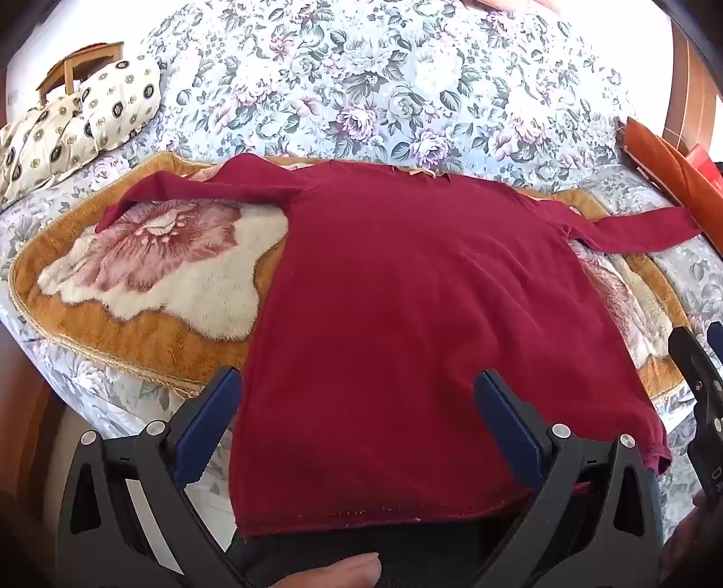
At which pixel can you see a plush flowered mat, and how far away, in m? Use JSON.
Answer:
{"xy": [149, 272], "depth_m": 0.230}

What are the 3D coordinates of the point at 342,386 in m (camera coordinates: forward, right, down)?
(0.161, -0.010, 0.054)

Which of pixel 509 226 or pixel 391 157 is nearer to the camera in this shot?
pixel 509 226

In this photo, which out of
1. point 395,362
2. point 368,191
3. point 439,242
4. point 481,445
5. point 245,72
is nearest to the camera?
point 481,445

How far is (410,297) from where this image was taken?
0.691ft

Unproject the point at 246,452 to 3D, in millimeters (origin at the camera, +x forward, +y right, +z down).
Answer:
(129, -62, 87)

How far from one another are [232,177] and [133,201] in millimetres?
167

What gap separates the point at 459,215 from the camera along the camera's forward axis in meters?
0.323

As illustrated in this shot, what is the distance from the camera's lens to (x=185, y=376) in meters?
0.177

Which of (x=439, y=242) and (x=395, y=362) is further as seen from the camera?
(x=439, y=242)

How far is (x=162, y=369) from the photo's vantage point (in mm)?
175

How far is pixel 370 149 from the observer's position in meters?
0.495

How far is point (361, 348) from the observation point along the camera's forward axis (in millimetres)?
180

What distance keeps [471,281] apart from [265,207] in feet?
0.826

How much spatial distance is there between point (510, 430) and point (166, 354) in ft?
0.750

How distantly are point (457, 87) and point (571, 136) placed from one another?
0.295 meters

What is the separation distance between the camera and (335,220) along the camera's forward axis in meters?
0.288

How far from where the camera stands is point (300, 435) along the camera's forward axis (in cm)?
13.8
